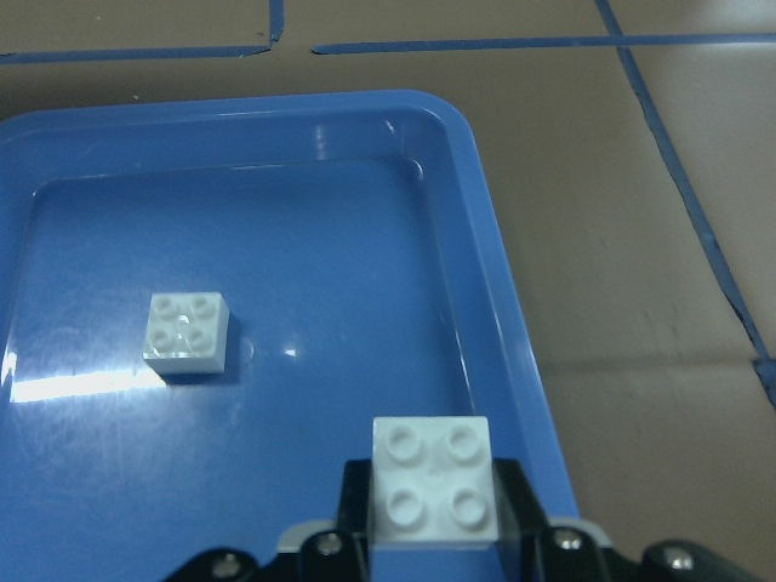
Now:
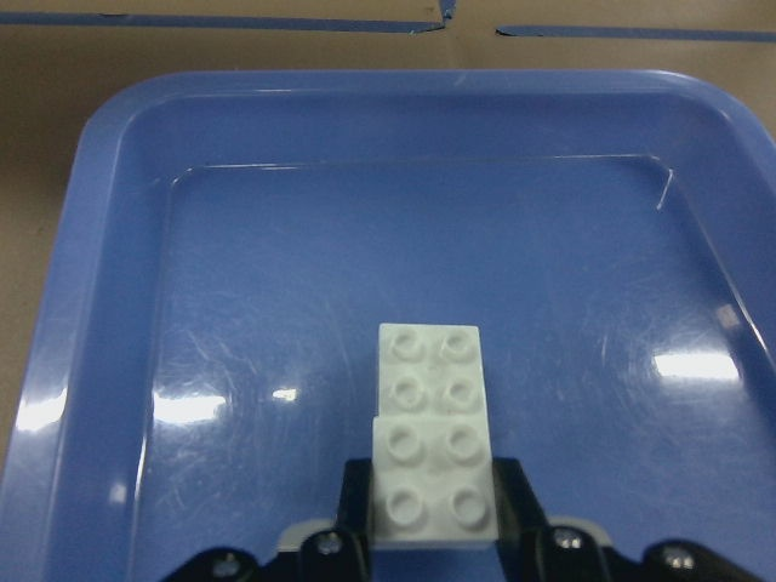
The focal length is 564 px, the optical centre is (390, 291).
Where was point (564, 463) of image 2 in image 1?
[286, 382]
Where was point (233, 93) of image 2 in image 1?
[71, 127]
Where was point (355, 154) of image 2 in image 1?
[175, 165]
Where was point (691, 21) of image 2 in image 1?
[484, 31]
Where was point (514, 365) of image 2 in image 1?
[266, 318]
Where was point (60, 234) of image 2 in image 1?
out of view
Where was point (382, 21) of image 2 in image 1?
[220, 46]
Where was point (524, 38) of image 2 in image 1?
[335, 56]
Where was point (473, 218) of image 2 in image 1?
[259, 211]
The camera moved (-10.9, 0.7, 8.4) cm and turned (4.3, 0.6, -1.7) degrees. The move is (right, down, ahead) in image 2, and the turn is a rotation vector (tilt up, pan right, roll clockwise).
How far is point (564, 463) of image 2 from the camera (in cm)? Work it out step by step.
Match in image 1: (286, 382)
Lens distortion: small
Without the rotation = (286, 382) rotated by (-4.3, -0.6, 1.7) degrees = (275, 423)
Parallax in x = 275 - 564 = -289 px
Pixels from centre = 275 - 390 = -115 px
Depth = (focal length * move right - pixels from centre * move ahead) / parallax = (564 * (-10.9) - (-115) * 8.4) / (-289) = (-6147.6 - (-966)) / (-289) = -5181.6 / (-289) = 17.9 cm
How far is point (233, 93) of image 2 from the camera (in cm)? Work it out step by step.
Match in image 1: (71, 127)
Lens distortion: small
Without the rotation = (71, 127) rotated by (-4.3, -0.6, 1.7) degrees = (74, 162)
Parallax in x = 74 - 233 = -159 px
Pixels from centre = 74 - 390 = -316 px
Depth = (focal length * move right - pixels from centre * move ahead) / parallax = (564 * (-10.9) - (-316) * 8.4) / (-159) = (-6147.6 - (-2654.4)) / (-159) = -3493.2 / (-159) = 22.0 cm
